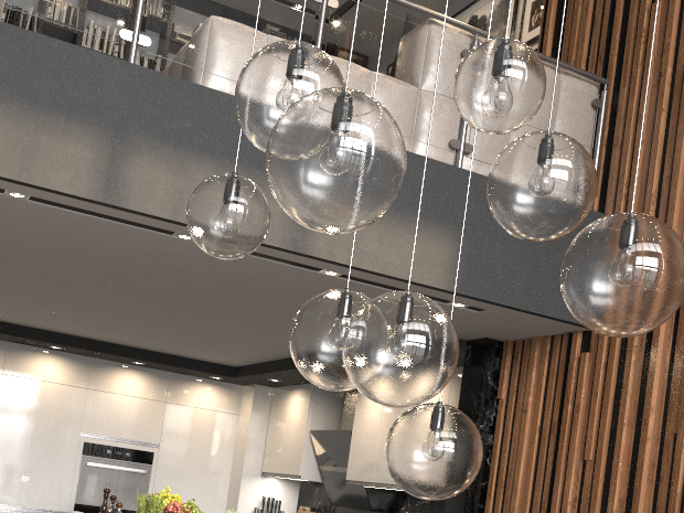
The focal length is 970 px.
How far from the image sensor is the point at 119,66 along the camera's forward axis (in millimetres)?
4159

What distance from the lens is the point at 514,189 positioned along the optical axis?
84.7 inches

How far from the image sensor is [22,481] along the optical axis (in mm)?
8095

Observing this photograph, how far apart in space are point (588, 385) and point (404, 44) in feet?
6.34

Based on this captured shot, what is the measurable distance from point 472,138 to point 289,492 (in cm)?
490

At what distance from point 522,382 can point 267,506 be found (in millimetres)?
3941

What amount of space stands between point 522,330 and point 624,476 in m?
1.08

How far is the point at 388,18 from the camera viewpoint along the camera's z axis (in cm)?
490

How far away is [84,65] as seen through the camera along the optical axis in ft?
13.4

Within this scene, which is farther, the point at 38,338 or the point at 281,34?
the point at 38,338

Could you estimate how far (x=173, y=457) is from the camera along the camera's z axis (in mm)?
8752

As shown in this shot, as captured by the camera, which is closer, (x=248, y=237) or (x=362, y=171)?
(x=362, y=171)

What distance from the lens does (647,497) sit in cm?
447

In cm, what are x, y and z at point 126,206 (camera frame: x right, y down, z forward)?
(-89, -20, 407)

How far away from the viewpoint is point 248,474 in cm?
874

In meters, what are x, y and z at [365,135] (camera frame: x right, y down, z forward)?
(0.04, -0.19, 1.59)

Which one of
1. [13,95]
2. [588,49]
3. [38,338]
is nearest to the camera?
[13,95]

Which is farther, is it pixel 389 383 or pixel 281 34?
pixel 281 34

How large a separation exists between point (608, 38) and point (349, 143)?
448cm

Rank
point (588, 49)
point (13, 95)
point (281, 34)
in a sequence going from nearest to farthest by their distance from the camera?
point (13, 95)
point (281, 34)
point (588, 49)

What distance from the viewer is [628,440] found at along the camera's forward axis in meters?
4.68

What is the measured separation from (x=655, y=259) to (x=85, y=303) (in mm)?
5196

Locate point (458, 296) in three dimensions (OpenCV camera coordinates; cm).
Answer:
(57, 20, 481)
